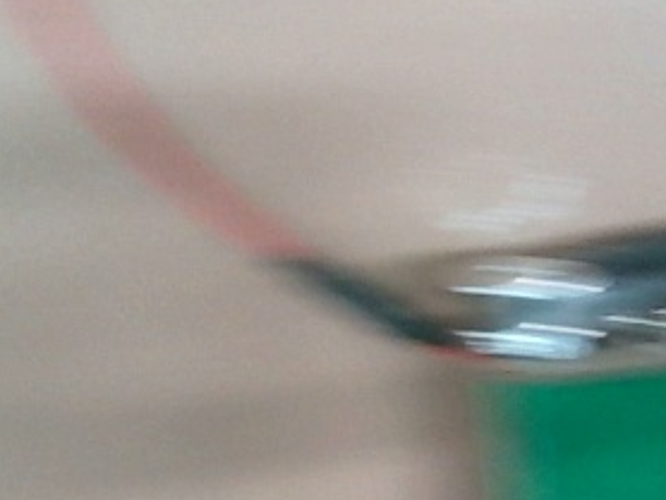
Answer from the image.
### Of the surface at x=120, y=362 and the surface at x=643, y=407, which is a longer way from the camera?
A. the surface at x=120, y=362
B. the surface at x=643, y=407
A

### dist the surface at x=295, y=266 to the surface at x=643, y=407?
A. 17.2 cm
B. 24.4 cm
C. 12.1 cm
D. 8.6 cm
C

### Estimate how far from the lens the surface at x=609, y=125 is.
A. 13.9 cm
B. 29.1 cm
B

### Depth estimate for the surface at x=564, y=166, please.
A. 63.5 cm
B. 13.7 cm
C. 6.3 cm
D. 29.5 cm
D

